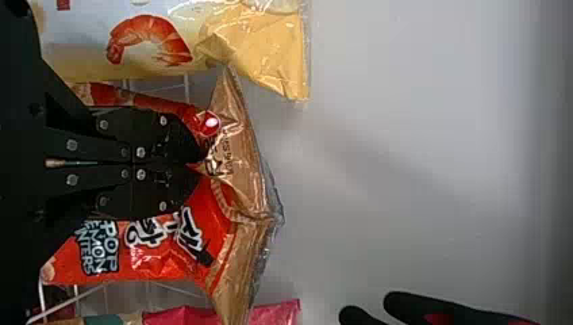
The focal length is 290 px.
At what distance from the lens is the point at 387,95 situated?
0.182m

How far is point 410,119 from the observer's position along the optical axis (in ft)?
0.582

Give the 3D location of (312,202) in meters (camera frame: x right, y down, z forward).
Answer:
(0.016, 0.030, 0.214)

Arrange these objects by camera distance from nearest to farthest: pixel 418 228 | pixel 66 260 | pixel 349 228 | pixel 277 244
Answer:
pixel 66 260 < pixel 418 228 < pixel 349 228 < pixel 277 244

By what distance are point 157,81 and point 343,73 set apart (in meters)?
0.155

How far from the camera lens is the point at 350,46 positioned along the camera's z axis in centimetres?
18.8

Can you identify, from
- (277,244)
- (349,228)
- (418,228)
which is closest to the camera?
(418,228)

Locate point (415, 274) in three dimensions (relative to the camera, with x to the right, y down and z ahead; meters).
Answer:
(0.080, 0.073, 0.188)

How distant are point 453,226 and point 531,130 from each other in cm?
6.6

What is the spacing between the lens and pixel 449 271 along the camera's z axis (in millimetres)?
178

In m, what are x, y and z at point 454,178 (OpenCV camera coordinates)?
(0.095, 0.010, 0.170)

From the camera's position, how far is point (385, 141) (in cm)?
18.6

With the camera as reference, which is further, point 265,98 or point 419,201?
point 265,98

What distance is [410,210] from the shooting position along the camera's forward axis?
7.25 inches

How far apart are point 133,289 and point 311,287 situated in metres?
0.190

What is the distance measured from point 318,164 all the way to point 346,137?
0.028m

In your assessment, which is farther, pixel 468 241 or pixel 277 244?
pixel 277 244

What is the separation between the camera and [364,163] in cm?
19.4

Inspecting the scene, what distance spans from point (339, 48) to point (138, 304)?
300mm

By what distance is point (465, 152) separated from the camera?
0.166 m

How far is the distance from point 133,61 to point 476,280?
23.9 centimetres

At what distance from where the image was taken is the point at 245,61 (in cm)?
16.0
